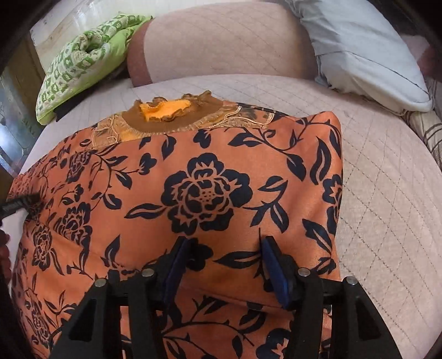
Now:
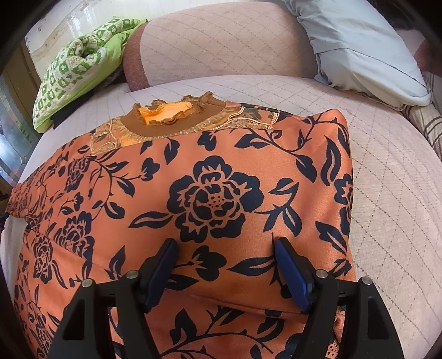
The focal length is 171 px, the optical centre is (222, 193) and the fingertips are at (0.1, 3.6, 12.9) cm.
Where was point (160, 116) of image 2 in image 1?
[159, 113]
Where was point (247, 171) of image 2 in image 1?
[239, 169]
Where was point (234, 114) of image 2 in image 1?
[231, 113]
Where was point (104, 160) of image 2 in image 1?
[105, 153]
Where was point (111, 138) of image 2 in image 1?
[112, 132]
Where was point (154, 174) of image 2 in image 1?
[150, 169]
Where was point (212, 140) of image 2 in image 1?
[207, 138]
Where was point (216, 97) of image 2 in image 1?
[215, 96]
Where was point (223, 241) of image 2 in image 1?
[211, 234]
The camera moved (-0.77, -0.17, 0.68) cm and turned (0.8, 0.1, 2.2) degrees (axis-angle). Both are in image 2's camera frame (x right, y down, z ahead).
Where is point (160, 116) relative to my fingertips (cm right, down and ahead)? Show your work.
Same point in image 1: (159, 113)
Lens distortion: too large to triangulate
Depth by eye ≈ 20.6 cm
Right of the camera ≈ -8.6 cm
Down from the camera ≈ -10.6 cm
Offset = (right, down, depth) - fingertips = (-8.6, -10.6, 20.6) - (0.1, 3.6, 12.9) = (-8.7, -14.2, 7.7) cm
Is that point where the fingertips would close? no
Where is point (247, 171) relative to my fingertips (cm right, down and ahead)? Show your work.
Same point in image 1: (239, 169)
Lens distortion: small
Without the rotation = (239, 169) rotated by (-0.8, -0.1, -2.2) degrees = (238, 171)
Parallax in x = 238 - 247 = -9 px, too small to triangulate
Depth by eye ≈ 14.0 cm
Right of the camera = (x - centre x) × depth / focal length = (247 - 222) × 14.0 / 171 = 2.0 cm
Down from the camera = (y - centre y) × depth / focal length = (171 - 193) × 14.0 / 171 = -1.8 cm
Offset = (right, down, depth) - fingertips = (2.0, -1.8, 14.0) - (0.1, 3.6, 12.9) = (1.9, -5.4, 1.1) cm
Is that point where the fingertips would close? no
